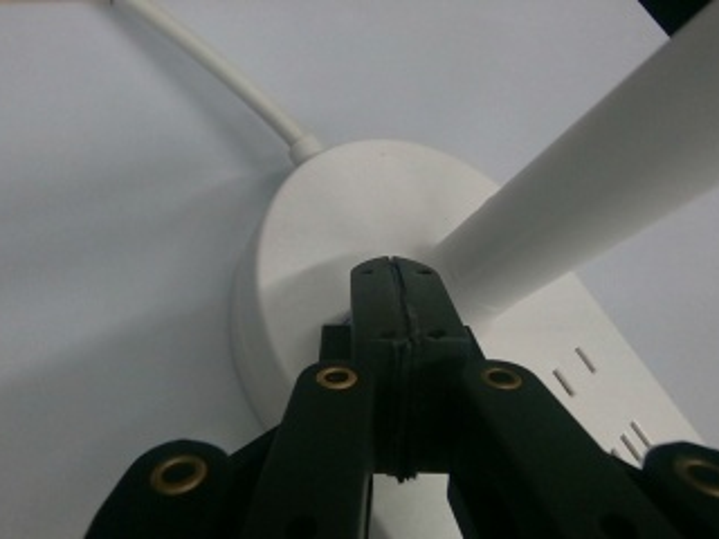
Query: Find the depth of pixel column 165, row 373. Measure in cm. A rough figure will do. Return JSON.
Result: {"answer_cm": 12}
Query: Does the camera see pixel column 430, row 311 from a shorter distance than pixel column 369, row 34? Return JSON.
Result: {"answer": true}
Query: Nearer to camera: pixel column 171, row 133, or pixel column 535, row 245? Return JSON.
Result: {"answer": "pixel column 535, row 245"}
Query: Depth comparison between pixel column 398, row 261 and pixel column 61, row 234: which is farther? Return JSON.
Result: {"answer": "pixel column 61, row 234"}
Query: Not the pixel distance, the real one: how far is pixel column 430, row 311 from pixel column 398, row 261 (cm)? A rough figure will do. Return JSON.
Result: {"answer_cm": 2}
